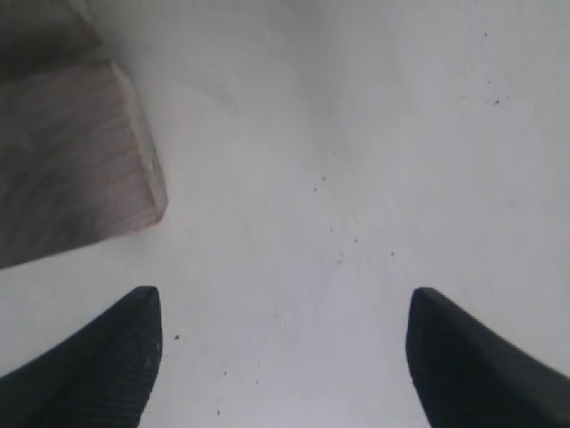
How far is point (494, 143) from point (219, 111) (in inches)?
3.92

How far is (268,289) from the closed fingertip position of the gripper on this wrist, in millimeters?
31

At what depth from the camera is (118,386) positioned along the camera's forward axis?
9.2 cm

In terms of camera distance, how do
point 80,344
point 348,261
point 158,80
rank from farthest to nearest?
1. point 348,261
2. point 158,80
3. point 80,344

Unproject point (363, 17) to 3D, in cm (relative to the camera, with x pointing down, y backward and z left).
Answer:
(-5.8, -14.2, -2.6)

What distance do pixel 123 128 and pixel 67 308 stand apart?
0.07 m

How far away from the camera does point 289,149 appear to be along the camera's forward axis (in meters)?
0.14

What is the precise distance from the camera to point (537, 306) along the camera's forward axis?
0.18m

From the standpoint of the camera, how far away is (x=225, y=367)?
154 mm

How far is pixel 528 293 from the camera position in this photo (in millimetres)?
180

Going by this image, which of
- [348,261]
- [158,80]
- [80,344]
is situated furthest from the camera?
[348,261]

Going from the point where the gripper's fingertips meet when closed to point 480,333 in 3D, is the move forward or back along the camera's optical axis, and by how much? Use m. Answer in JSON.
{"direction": "back", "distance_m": 0.029}

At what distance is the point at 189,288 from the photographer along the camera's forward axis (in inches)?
5.73

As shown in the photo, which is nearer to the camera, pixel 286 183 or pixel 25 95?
pixel 25 95

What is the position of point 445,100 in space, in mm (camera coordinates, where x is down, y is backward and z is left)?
(-33, -153, -56)

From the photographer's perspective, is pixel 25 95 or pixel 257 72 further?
pixel 257 72

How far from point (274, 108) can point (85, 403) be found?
0.316ft

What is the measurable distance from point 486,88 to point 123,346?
14.1 cm

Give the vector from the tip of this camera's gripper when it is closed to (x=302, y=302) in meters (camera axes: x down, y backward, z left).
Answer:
(0.005, -0.034, -0.007)

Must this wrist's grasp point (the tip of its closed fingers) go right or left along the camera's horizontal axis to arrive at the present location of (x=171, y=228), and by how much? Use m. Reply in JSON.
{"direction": "left", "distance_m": 0.036}

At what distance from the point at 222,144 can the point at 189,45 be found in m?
0.03

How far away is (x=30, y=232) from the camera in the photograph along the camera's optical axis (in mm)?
101

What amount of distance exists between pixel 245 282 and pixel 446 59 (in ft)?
0.34

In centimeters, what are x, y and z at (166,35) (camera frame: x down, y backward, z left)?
(-4.8, -13.2, 3.5)

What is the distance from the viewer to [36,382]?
0.238 feet

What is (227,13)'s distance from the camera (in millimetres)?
134

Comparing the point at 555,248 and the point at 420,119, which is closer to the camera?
the point at 420,119
